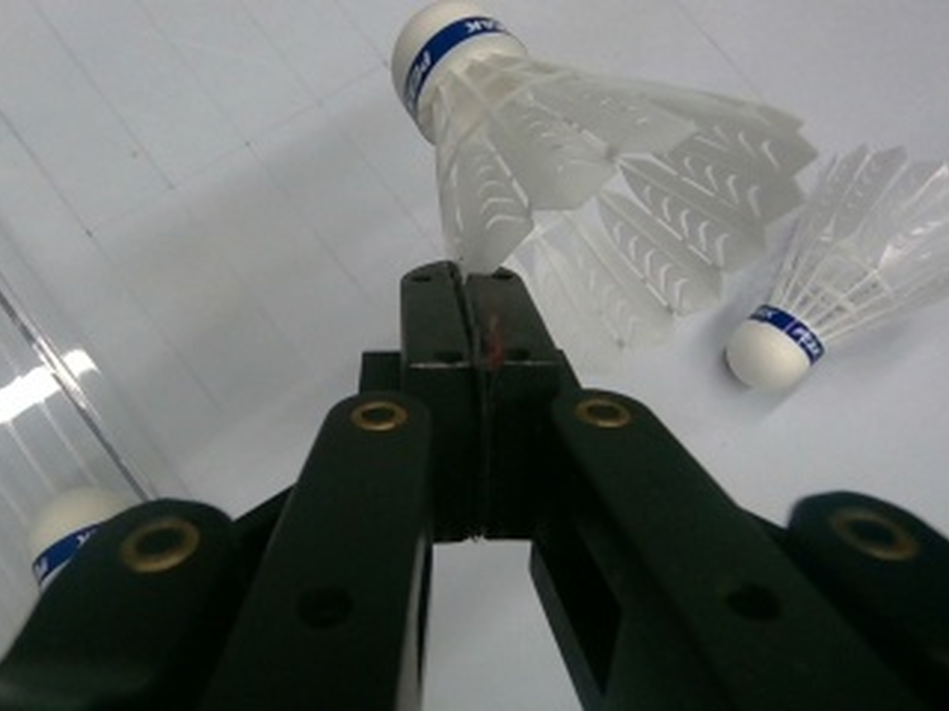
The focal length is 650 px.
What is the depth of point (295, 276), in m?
0.21
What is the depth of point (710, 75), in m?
0.26
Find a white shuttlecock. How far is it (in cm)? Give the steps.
Location: (900, 241)
Edges: (813, 197), (881, 318)
Size in the image = sqrt((881 - 813)^2 + (318 - 197)^2) = 139 px
True size ≈ 4.6 cm
Depth = focal length * true size / size in the image = 650 * 4.6 / 139 = 21.5 cm
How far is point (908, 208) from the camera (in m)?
0.19
